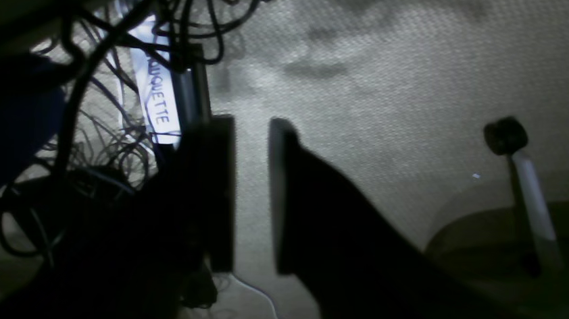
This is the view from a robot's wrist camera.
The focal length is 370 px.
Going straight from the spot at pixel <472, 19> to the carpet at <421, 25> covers 77 mm.
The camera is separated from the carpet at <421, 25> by 592 mm.
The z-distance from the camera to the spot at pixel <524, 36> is 623 mm.
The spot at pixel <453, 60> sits 629 mm from the camera.
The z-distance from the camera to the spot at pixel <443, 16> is 591 mm.
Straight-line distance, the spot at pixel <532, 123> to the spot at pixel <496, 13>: 226 mm.
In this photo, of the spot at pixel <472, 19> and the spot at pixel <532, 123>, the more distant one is the spot at pixel <532, 123>.
